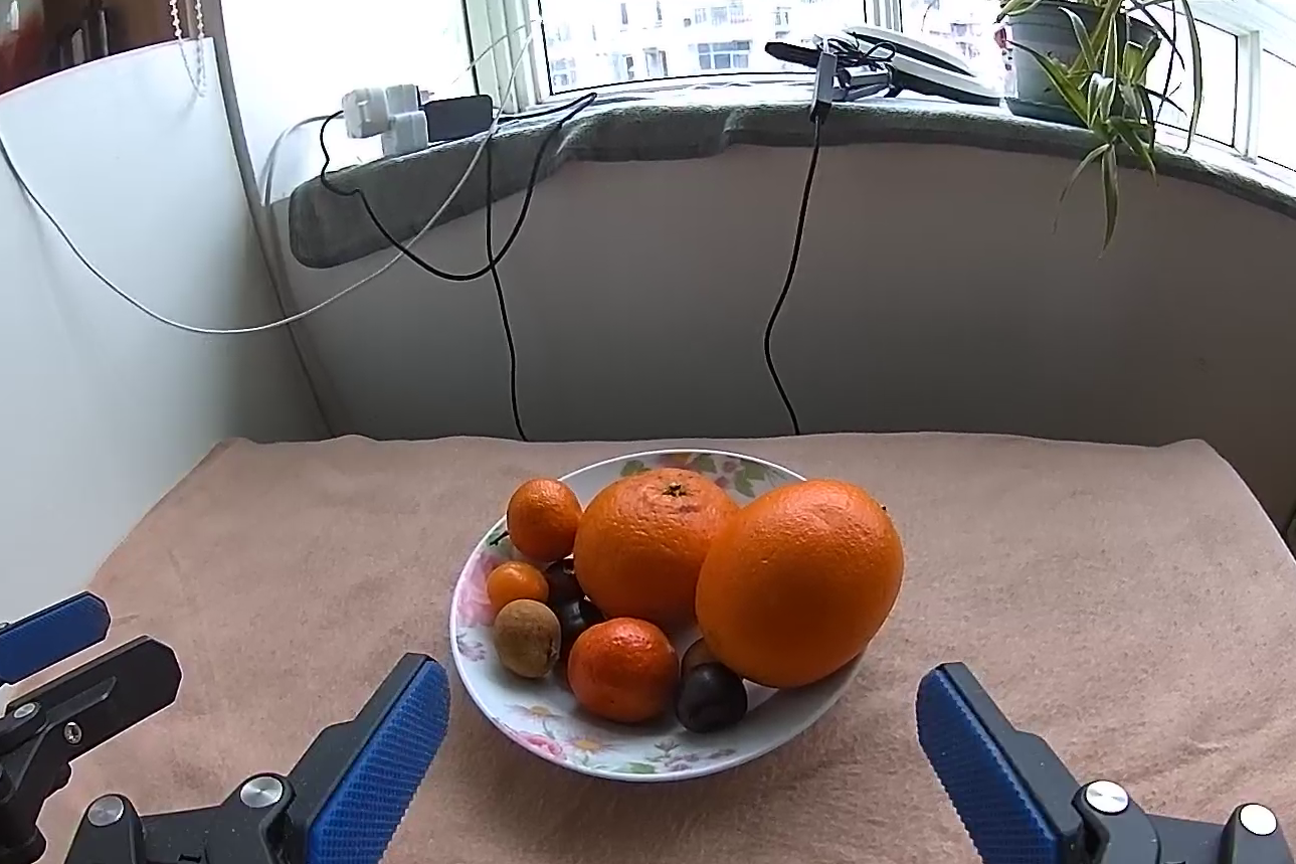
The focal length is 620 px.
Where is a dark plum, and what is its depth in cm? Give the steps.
Position in the image: (711, 697)
Opposite edges: (674, 704), (745, 690)
Size in the image = sqrt((745 - 674)**2 + (704 - 690)**2) = 72 px
Physical size ~ 2.5 cm
Depth = focal length * physical size / size in the image = 620 * 2.5 / 72 = 21.5 cm
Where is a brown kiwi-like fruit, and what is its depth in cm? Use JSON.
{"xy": [528, 636], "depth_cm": 22.7}
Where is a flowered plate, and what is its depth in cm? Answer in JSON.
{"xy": [593, 744], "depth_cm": 20.4}
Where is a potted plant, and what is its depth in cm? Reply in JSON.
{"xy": [1093, 49], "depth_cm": 25.9}
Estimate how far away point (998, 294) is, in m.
0.427
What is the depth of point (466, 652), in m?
0.233
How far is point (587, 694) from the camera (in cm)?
21.8
